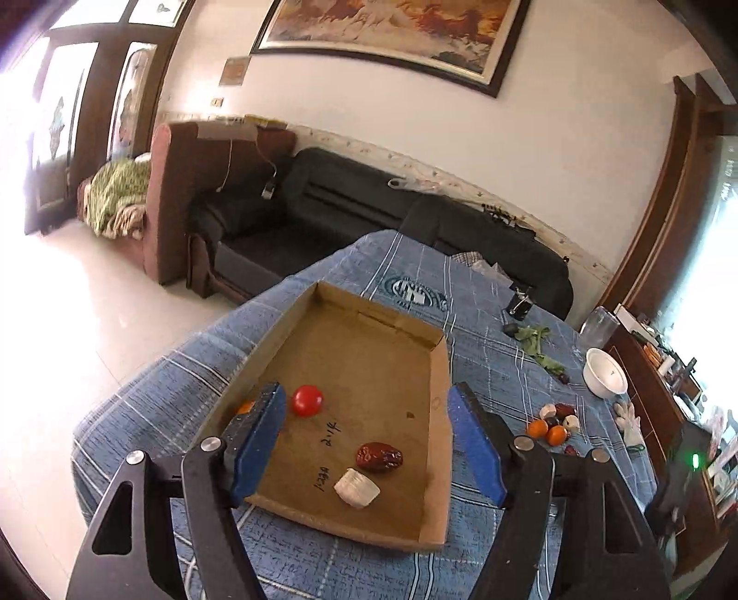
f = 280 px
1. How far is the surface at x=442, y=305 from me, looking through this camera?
56.1 cm
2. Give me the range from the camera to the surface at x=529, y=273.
135.0 cm
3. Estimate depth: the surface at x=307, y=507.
18.4 cm
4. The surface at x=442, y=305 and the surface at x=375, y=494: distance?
42.6 cm
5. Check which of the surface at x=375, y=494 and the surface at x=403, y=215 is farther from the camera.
the surface at x=403, y=215
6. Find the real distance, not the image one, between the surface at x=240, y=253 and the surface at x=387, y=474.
118.1 cm
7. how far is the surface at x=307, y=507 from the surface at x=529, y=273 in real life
152.9 cm
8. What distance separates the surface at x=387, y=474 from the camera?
23.3 cm
